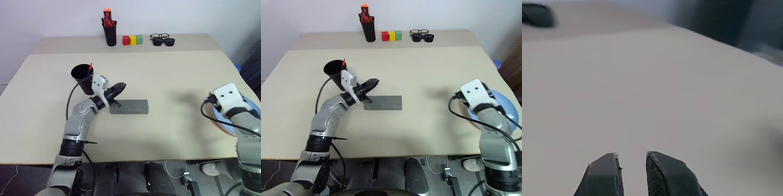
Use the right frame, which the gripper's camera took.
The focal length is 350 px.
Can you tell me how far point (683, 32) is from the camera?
743 millimetres

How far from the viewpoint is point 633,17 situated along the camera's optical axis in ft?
2.494

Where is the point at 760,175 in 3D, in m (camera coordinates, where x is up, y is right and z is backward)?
(-0.065, 0.090, -0.298)

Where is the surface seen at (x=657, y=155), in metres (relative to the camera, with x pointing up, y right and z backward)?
(-0.015, 0.001, -0.091)

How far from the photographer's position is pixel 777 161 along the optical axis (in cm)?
32.8

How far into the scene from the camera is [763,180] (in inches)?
11.44

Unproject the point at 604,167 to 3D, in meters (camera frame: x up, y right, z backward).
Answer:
(-0.017, -0.012, -0.083)

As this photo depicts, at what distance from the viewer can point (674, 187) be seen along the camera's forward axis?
75 mm

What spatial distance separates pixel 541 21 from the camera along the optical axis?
0.543 m

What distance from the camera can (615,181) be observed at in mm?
76

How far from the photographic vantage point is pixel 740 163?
1.004 feet

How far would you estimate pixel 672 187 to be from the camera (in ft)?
0.246
